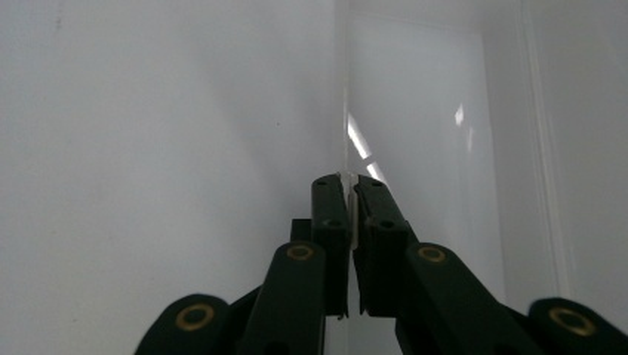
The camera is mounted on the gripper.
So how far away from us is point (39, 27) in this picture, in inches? approximately 4 inches
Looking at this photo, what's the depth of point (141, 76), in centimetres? approximately 12 centimetres
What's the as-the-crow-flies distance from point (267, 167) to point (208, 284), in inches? approximately 2 inches
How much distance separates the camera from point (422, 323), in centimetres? approximately 6 centimetres
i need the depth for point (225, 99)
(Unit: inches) approximately 5 inches
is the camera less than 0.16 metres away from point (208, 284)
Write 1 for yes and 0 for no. 1
